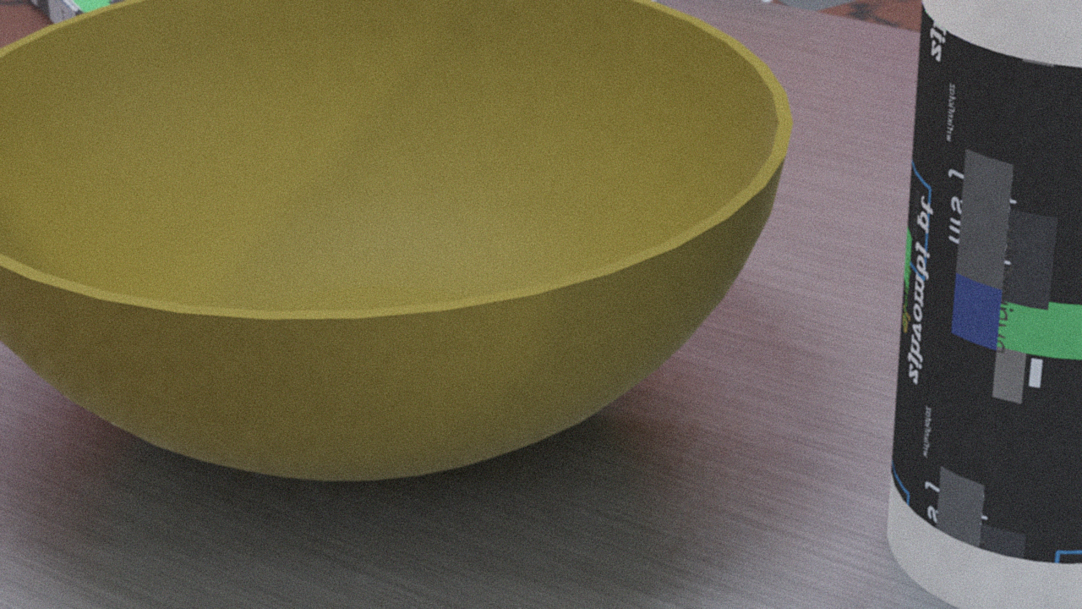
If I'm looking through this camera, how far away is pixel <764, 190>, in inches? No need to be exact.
18

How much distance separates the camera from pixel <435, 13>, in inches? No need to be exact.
22

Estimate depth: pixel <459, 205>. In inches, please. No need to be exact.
22

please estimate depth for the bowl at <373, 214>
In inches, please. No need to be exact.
22

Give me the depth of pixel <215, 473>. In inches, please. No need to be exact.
19

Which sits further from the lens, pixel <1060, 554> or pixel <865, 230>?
pixel <865, 230>

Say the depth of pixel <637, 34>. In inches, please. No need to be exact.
21

